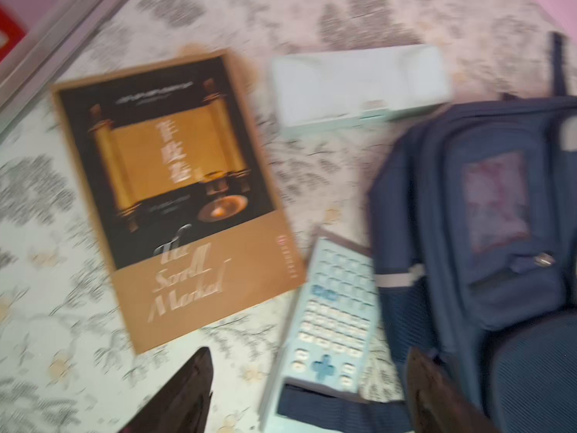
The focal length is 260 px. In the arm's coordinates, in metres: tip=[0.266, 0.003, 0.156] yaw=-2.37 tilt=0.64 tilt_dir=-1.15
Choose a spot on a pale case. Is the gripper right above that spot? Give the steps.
Pale case: pixel (360, 85)
Going straight down, the gripper lands at: (270, 299)
Offset right in the image ≈ 0.085 m
Offset up in the image ≈ 0.188 m
Image right, in the arm's axes = (cos(yaw), sin(yaw)) = (cos(-2.37), sin(-2.37)) = (-0.717, -0.697)
Image up, in the arm's axes = (-sin(yaw), cos(yaw)) = (0.697, -0.717)
Move = offset right · image right + offset up · image up = 0.085 · (-0.717, -0.697) + 0.188 · (0.697, -0.717) = (0.070, -0.194) m
Target = tip + move = (0.266, 0.003) + (0.070, -0.194) = (0.336, -0.191) m
Distance to move = √(0.070² + (-0.194)²) = 0.206 m
Lined up (within 0.02 m)? 0.206 ≥ 0.02, so no
